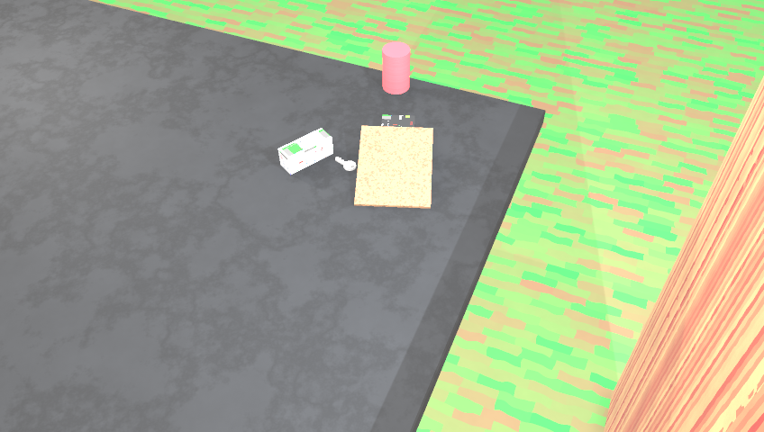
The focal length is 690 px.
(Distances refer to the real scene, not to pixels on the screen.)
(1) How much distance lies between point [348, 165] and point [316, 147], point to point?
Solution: 52 mm
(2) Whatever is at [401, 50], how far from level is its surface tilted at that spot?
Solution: 1 deg
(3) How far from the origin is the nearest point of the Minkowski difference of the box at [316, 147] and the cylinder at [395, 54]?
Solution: 158 mm
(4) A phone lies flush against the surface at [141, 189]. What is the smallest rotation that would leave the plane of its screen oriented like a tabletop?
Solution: 0 deg
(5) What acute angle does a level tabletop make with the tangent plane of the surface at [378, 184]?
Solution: 12 deg
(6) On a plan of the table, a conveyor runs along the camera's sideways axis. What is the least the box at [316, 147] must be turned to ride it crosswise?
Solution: 53 deg
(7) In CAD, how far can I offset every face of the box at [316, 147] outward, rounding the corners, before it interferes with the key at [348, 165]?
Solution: 10 mm
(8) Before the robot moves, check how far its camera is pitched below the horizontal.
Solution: 47 deg
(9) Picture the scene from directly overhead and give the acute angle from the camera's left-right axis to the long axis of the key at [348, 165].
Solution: 30 deg
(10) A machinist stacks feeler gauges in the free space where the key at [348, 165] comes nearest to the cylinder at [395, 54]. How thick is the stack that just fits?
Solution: 171 mm
